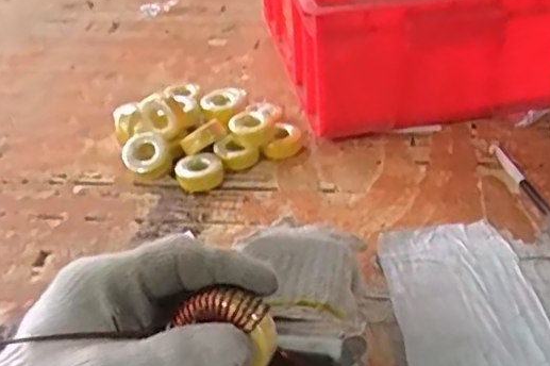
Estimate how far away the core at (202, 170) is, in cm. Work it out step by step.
Opposite edges: (174, 173), (225, 173)
Real span ≈ 5.3 cm
Span in the image = 225 − 174 = 51 px
Focal length ≈ 650 px
Distance = focal length × real span / span in the image = 650 × 5.3 / 51 = 67.5 cm
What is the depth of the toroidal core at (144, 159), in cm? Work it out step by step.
Opposite edges: (121, 155), (174, 155)
Real span ≈ 5.6 cm
Span in the image = 174 − 121 = 53 px
Distance = focal length × real span / span in the image = 650 × 5.6 / 53 = 68.7 cm
